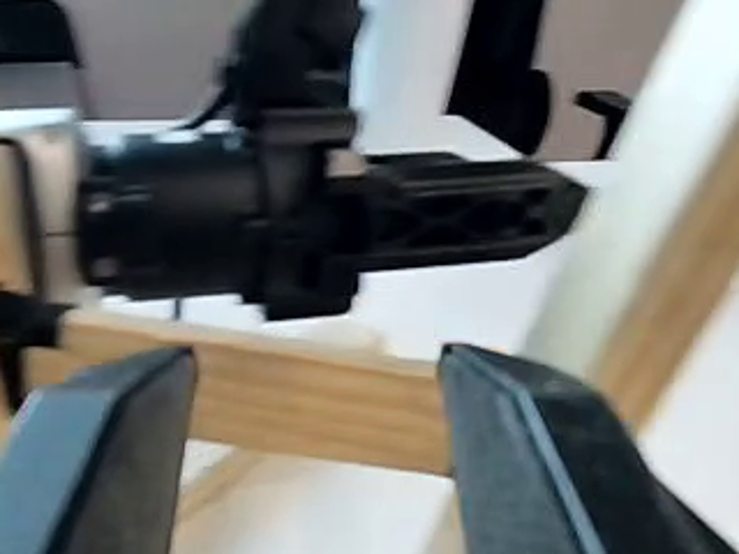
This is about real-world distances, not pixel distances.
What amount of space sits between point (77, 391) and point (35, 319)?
108 mm

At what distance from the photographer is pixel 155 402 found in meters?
0.080

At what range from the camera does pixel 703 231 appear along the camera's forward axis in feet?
0.397

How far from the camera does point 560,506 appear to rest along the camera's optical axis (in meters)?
0.063

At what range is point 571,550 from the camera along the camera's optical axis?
60mm

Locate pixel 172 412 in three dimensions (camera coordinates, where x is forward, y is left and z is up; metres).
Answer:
(0.087, 0.025, -0.017)

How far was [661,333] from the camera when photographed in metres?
0.128

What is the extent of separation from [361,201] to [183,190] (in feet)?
0.184

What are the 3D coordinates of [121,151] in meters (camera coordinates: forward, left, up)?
(0.216, 0.077, 0.039)

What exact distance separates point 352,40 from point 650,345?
13.6cm

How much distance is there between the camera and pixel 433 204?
9.27 inches

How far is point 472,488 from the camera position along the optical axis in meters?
0.086

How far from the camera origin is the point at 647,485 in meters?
0.065

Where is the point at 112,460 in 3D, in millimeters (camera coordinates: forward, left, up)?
(66, 25, -18)

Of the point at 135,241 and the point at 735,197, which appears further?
the point at 135,241

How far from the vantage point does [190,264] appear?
21.7cm

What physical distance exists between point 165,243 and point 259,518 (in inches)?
5.44
